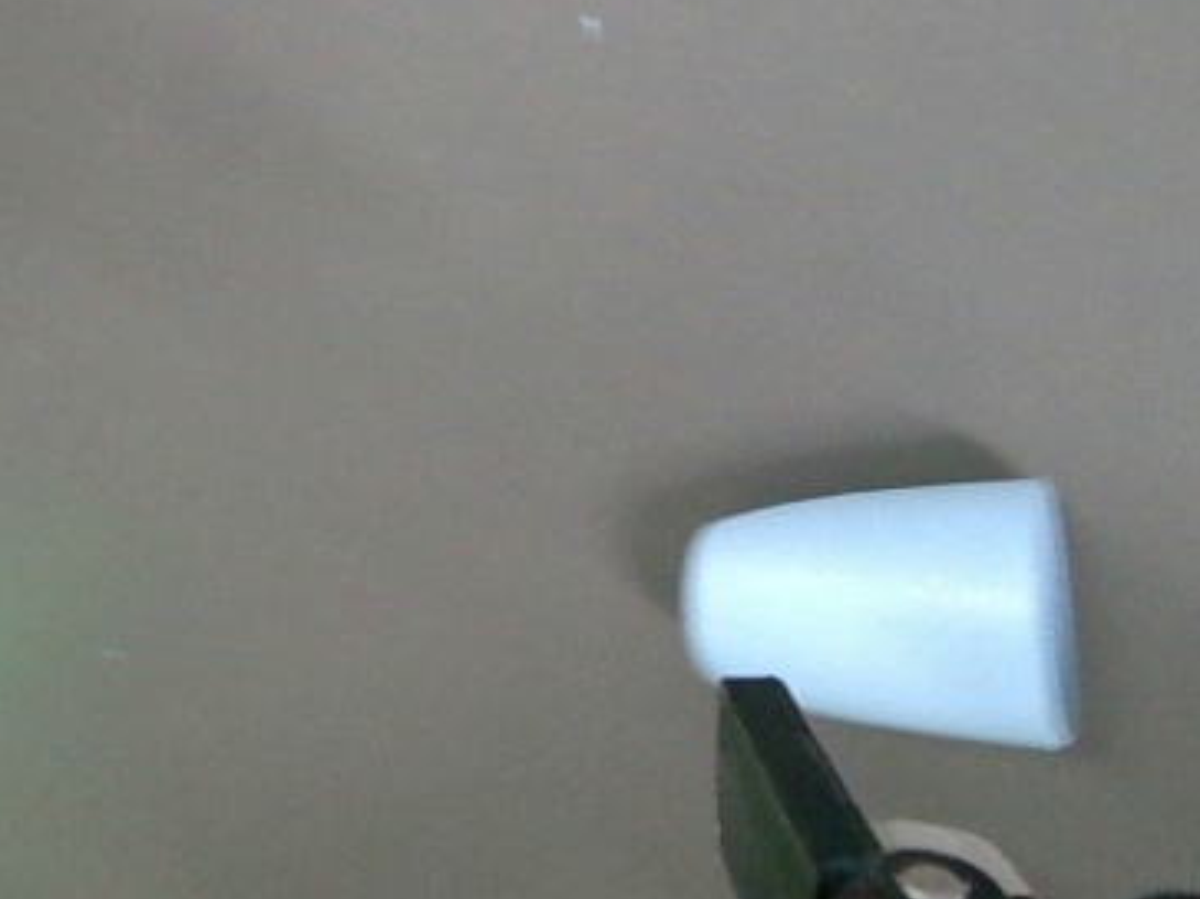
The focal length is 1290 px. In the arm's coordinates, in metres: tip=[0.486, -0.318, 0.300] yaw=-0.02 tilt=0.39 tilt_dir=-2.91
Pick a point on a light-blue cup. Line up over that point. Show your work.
Light-blue cup: pixel (907, 609)
Spot straight below the gripper: (726, 307)
Gap right in the picture ≈ 0.065 m
Gap up in the picture ≈ -0.075 m
Picture right, in the arm's axes = (cos(yaw), sin(yaw)) = (cos(-0.02), sin(-0.02)) = (1.000, -0.020)
Picture up, in the arm's axes = (-sin(yaw), cos(yaw)) = (0.020, 1.000)
Move = gap right × picture right + gap up × picture up = 0.065 × (1.000, -0.020) + (-0.075) × (0.020, 1.000) = (0.064, -0.076) m
Target = tip + move = (0.486, -0.318) + (0.064, -0.076) = (0.550, -0.394) m
Distance to move = √(0.064² + (-0.076)²) = 0.099 m
Lined up already (within 0.02 m)? 0.099 ≥ 0.02, so no
